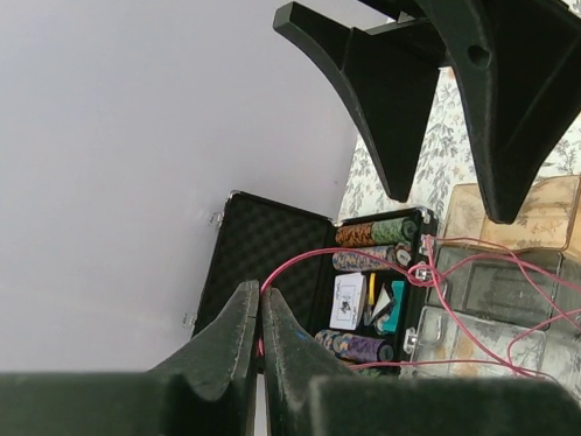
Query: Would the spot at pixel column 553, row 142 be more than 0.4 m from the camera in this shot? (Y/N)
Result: N
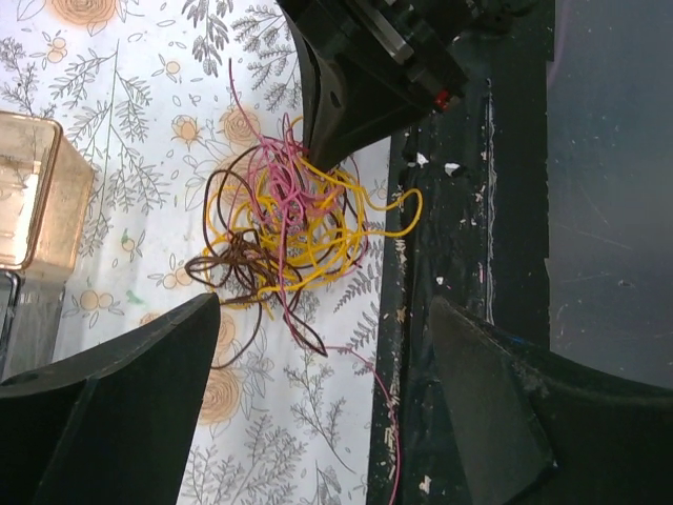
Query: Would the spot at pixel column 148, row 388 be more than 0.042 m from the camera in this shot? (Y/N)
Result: Y
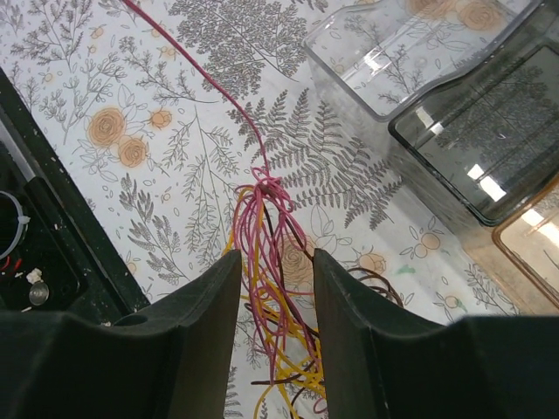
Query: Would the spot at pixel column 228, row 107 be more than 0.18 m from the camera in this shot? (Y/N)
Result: Y
